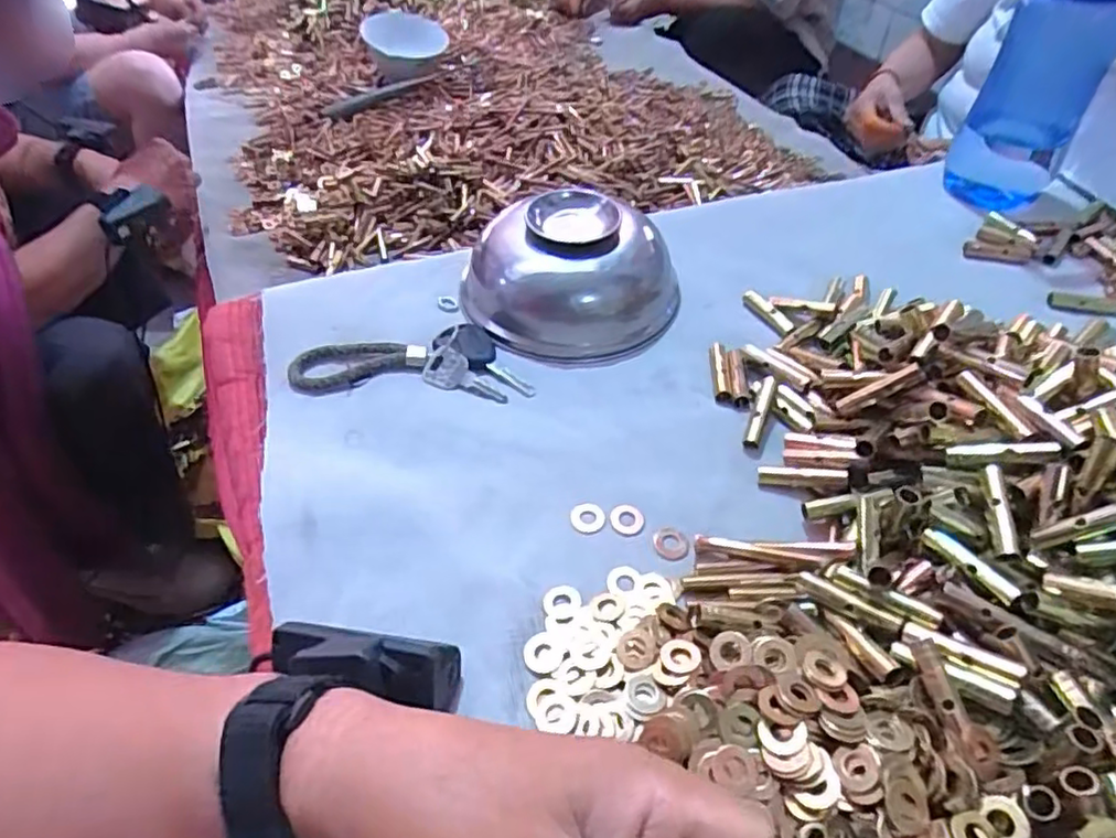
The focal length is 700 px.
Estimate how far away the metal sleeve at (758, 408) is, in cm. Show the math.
Opposite edges: (772, 375), (747, 449)
Physical size ≈ 4.3 cm
Apparent size = √((772 − 747)² + (449 − 375)²) = 78 px
Depth = focal length × physical size / apparent size = 700 × 4.3 / 78 = 38.6 cm
